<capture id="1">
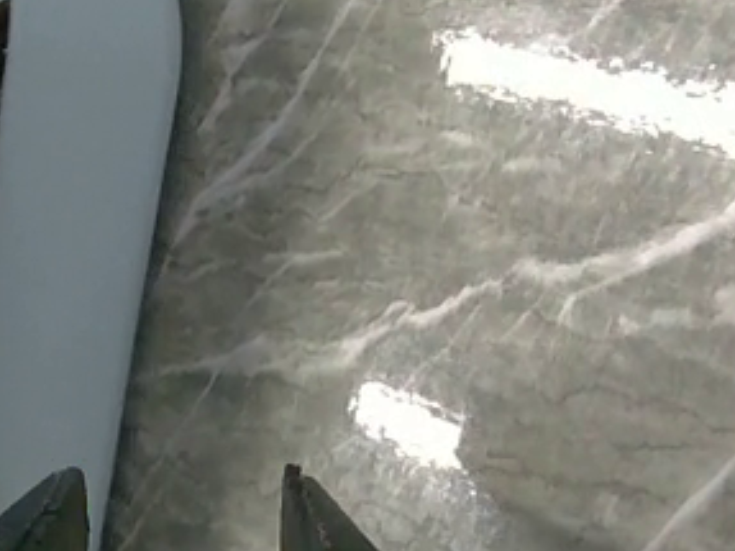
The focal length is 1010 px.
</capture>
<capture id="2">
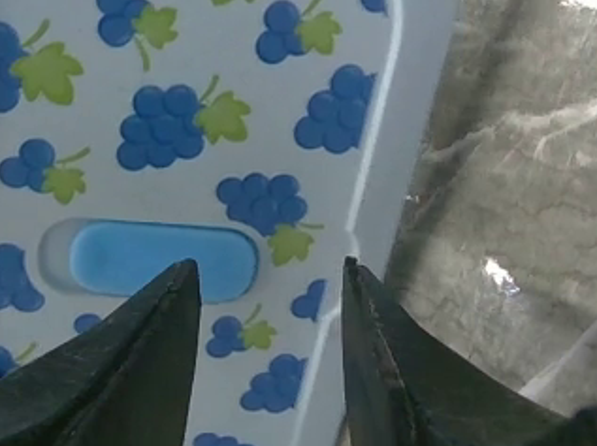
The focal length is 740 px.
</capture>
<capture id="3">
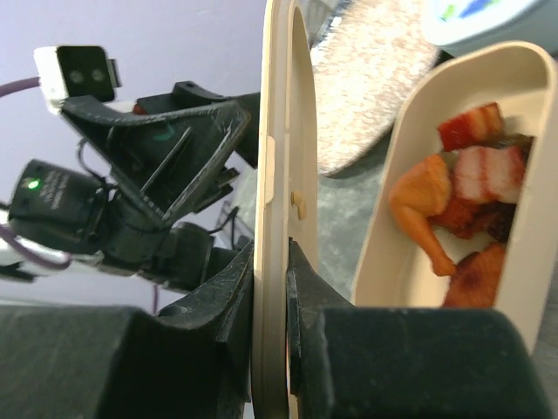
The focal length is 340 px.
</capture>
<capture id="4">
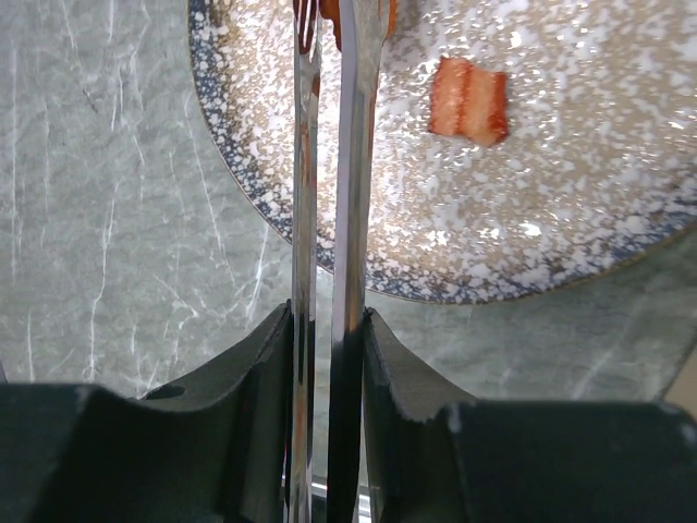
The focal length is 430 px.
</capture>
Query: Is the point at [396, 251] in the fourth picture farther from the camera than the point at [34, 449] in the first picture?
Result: yes
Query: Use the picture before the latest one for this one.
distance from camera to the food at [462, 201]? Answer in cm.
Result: 18.3
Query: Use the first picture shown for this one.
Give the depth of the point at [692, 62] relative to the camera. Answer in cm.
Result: 14.7
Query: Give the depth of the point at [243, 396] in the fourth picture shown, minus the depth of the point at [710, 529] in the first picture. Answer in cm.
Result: -7.0
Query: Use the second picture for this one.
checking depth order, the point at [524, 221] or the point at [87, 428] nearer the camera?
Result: point at [87, 428]
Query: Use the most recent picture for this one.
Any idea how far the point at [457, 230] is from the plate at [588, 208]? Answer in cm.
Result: 5.9
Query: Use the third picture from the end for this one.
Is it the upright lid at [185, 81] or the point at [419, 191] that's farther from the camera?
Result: point at [419, 191]
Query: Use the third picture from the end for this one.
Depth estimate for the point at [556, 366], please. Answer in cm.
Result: 15.6
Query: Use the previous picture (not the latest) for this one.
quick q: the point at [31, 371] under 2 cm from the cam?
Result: no
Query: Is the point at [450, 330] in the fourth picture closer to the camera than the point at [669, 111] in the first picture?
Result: no
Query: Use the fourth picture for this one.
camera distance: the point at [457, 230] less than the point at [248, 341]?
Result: no
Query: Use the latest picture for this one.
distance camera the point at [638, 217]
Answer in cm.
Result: 17.9
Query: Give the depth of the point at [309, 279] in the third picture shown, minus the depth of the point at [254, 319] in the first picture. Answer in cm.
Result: -9.6
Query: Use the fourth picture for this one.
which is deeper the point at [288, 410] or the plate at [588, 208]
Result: plate at [588, 208]
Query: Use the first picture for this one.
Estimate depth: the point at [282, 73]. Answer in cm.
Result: 19.2
